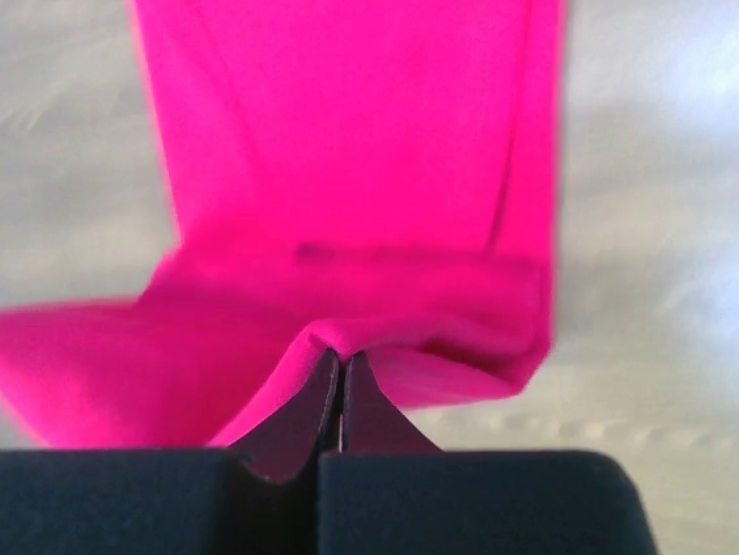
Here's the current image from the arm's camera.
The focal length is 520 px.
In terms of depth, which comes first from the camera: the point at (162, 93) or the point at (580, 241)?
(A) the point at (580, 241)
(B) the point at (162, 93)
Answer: (A) the point at (580, 241)
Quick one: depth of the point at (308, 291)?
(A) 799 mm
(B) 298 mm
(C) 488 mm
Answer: (B) 298 mm
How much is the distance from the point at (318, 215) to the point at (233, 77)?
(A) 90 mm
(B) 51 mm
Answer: (A) 90 mm
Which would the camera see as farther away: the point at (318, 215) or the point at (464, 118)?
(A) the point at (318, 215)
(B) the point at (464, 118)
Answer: (A) the point at (318, 215)
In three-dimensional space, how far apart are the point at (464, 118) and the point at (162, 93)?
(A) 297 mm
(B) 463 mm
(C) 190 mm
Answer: (C) 190 mm
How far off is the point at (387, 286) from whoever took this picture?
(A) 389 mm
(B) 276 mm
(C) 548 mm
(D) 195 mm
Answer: (B) 276 mm
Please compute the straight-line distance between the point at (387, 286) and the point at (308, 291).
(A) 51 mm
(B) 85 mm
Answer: (A) 51 mm
